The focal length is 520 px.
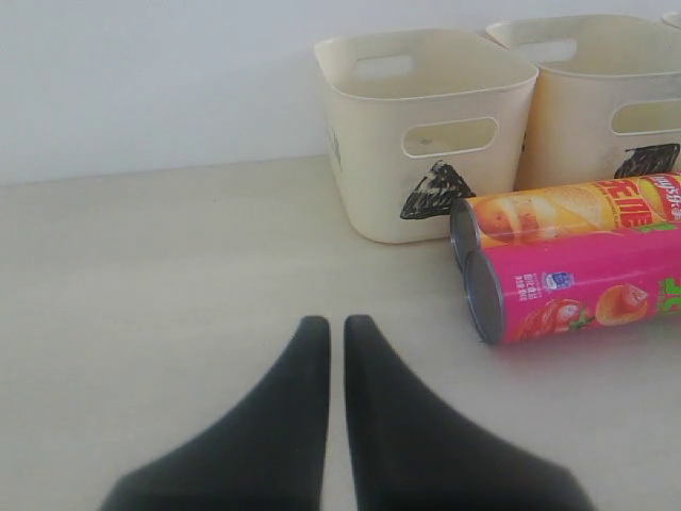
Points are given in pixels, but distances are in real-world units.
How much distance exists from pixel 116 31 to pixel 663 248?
1.855 feet

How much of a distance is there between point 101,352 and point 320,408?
362mm

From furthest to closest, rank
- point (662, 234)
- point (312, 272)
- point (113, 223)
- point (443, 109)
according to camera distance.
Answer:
point (113, 223), point (312, 272), point (443, 109), point (662, 234)

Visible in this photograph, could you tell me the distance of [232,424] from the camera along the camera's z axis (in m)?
0.073

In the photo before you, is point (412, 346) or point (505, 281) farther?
point (412, 346)

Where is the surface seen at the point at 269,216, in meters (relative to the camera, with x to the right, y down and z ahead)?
(-0.073, -0.016, 0.557)

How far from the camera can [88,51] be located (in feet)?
1.940

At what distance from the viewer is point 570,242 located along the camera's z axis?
365 millimetres

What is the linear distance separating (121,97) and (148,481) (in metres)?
0.641

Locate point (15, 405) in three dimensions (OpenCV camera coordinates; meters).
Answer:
(-0.216, 0.116, 0.354)

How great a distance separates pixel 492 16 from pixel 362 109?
1.027 feet

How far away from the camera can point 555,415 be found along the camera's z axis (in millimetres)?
326

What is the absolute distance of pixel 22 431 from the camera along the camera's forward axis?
33.5 centimetres

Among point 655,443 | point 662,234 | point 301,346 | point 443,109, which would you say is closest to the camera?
point 301,346

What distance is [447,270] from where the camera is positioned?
0.458 metres

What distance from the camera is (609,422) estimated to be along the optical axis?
1.050 feet

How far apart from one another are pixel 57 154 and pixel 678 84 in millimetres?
657

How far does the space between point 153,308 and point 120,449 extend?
5.33 inches

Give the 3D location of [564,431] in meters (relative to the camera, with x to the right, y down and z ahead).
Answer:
(0.135, 0.119, 0.316)

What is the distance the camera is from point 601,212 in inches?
16.03

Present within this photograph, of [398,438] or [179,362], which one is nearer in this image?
[398,438]

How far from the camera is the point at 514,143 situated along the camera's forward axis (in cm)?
45.8

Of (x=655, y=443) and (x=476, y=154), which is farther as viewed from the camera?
(x=476, y=154)
